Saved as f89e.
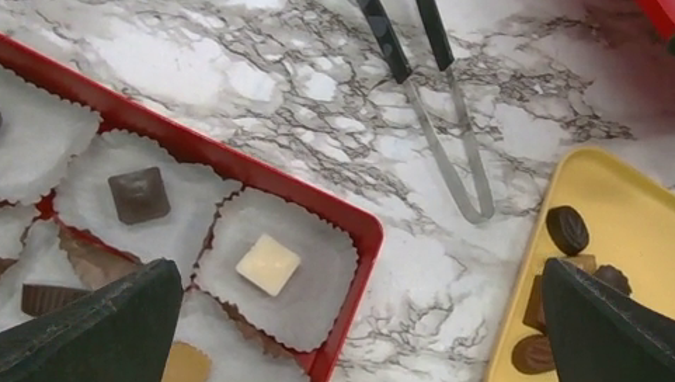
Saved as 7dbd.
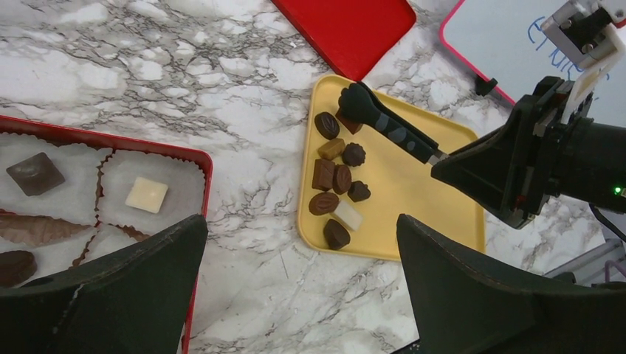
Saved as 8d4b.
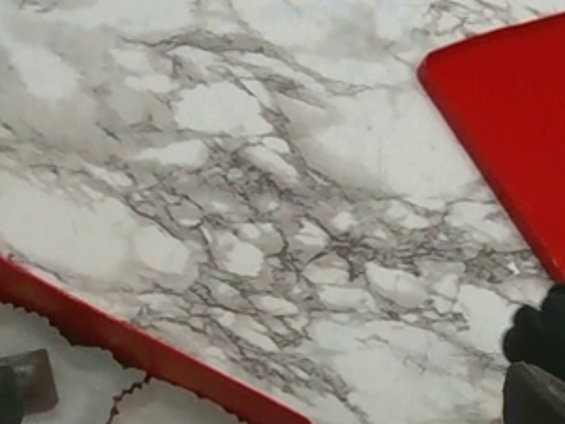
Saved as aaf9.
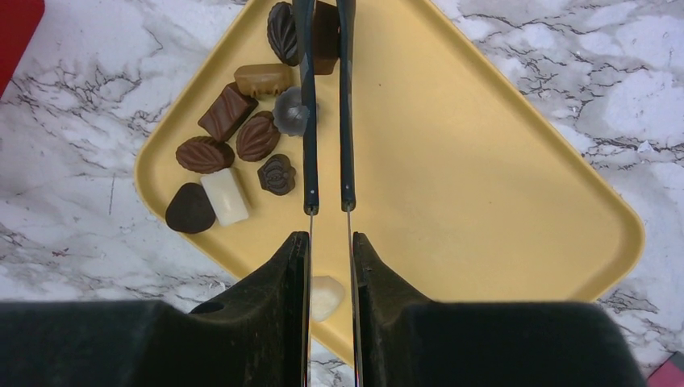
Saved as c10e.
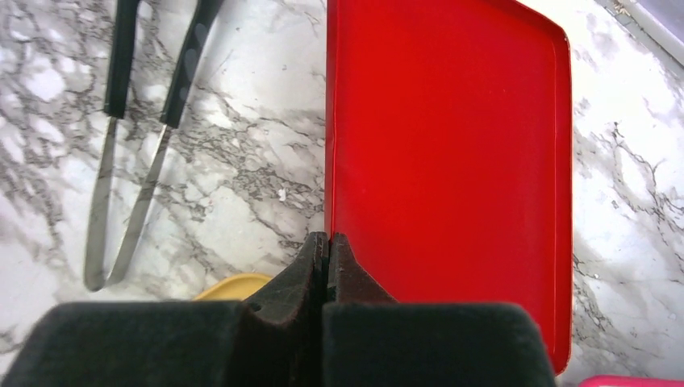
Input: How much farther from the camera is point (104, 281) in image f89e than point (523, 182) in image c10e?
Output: 88 mm.
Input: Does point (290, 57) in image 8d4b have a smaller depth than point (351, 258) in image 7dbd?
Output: No.
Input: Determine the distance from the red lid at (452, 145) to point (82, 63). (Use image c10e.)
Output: Around 250 mm.
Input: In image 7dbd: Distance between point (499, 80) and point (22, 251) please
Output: Around 652 mm.
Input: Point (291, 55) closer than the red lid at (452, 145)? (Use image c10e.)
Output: No.
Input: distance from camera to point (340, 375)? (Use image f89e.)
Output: Around 355 mm.
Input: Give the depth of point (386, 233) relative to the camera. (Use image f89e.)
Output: Around 389 mm.
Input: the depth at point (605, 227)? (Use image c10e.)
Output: Around 289 mm.
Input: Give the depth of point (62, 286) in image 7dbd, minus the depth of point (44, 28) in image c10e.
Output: -165 mm.
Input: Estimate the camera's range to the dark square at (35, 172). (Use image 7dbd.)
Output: Around 245 mm.
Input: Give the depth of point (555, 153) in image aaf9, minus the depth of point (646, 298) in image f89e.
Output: -187 mm.
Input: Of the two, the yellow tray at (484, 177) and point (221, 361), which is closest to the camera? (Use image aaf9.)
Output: Point (221, 361).
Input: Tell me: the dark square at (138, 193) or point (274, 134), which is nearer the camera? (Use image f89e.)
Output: The dark square at (138, 193).
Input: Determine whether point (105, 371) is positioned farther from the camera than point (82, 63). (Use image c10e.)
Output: No.
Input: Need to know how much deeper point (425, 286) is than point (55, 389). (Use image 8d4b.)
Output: Around 112 mm.
